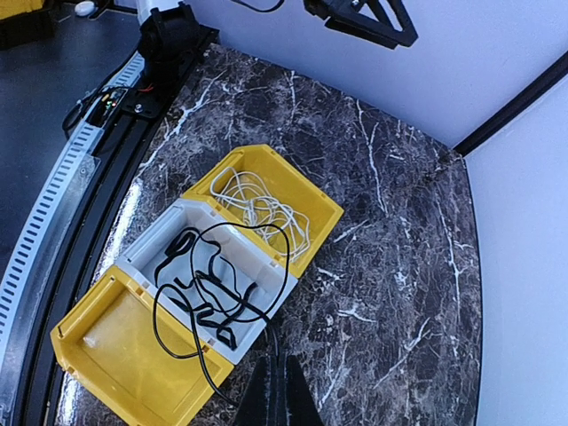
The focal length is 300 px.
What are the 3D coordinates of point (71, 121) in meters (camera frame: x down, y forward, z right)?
(-0.150, 0.402, -0.331)

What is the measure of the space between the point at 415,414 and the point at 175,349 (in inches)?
15.62

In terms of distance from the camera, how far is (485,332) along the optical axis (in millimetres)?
518

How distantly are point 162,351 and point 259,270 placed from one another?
158 millimetres

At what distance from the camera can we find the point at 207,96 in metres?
0.510

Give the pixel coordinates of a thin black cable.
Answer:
(287,265)

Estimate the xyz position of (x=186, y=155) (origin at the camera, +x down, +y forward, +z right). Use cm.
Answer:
(-8.9, 44.8, -13.6)

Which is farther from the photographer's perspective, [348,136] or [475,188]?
[475,188]

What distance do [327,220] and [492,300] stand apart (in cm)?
46.5

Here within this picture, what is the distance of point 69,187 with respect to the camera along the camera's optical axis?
36.3 cm

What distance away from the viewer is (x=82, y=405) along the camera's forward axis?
0.873 ft

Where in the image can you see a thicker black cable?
(209, 306)

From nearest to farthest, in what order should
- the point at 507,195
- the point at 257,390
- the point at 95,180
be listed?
the point at 257,390
the point at 95,180
the point at 507,195

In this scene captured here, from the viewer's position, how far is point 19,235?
1.027 feet

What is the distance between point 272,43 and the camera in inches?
24.05

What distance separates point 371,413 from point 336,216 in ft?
0.998

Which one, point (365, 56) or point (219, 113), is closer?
point (219, 113)

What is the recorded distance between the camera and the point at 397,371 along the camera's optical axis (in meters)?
0.415

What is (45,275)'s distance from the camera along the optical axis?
1.015 ft
